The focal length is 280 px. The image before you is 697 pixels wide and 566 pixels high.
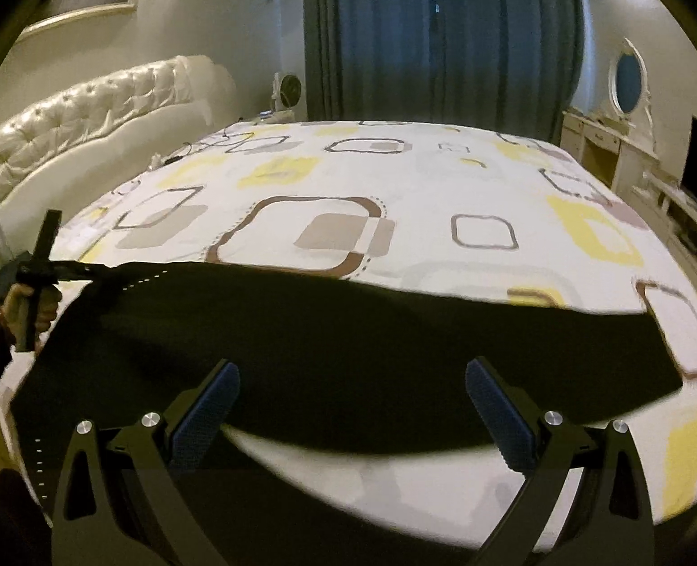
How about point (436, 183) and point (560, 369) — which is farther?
point (436, 183)

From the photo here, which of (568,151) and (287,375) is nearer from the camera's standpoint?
(287,375)

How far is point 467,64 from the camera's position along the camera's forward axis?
5.994 ft

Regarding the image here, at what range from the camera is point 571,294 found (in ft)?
0.915

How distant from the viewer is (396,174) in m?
0.595

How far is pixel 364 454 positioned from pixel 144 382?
0.220 m

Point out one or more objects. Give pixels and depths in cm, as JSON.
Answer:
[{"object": "bed", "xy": [398, 180], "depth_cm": 56.9}, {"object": "black pants", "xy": [334, 346], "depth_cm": 23.6}]

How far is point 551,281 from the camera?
301 millimetres

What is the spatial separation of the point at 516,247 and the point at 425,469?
0.340 metres

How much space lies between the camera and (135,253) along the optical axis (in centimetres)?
42.3

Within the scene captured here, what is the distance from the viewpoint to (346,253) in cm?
36.9

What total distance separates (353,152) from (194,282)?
24.85 inches

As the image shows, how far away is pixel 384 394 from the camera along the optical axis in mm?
205

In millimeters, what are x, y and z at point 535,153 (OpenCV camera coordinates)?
(759, -531, 847)

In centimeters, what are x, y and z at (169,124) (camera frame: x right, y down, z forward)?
(-89.3, -78.3, 98.7)

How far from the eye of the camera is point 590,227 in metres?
0.408

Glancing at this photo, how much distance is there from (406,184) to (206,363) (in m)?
0.499
